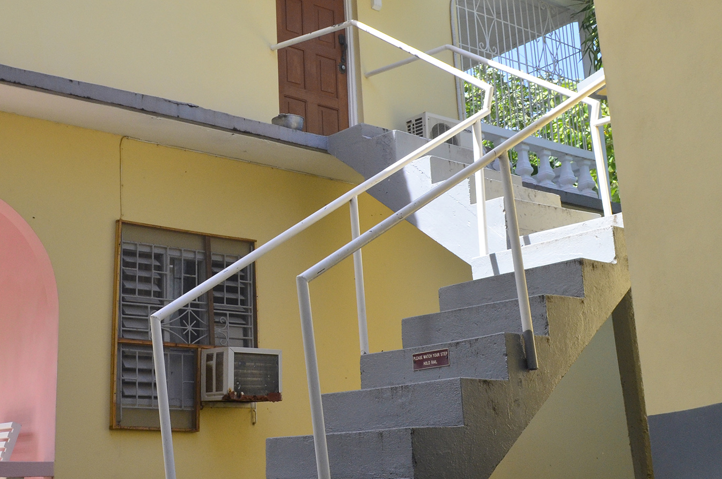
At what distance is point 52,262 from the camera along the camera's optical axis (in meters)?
6.53

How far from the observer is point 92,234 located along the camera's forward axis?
679 centimetres

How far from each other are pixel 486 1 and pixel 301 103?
3.42m

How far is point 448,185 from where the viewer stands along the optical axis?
14.1 ft

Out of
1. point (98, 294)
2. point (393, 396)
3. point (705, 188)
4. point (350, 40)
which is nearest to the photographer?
point (705, 188)

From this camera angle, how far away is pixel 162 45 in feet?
24.9

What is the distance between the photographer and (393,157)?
7.29 metres

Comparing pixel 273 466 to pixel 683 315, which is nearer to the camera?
pixel 683 315

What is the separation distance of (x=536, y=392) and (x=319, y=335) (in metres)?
3.45

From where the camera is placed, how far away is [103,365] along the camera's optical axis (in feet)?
21.8

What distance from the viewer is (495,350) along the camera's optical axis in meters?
4.50

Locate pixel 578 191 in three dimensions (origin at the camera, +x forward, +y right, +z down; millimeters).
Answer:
(9064, 1938, -432)

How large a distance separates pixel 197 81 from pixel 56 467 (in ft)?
10.6

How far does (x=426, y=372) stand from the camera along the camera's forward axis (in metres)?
4.81

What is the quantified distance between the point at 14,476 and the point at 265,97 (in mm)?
3755

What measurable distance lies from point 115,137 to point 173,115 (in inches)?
25.5

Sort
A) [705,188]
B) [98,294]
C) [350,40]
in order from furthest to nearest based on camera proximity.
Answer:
[350,40]
[98,294]
[705,188]

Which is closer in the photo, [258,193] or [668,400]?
[668,400]

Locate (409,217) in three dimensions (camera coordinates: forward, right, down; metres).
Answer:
(6.85, 0.33, -0.15)

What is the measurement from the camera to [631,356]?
5815mm

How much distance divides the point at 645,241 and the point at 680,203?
9.6 inches

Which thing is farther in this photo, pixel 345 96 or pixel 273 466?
pixel 345 96

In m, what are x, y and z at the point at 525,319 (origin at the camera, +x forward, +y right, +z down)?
(4.55, 0.74, 0.36)
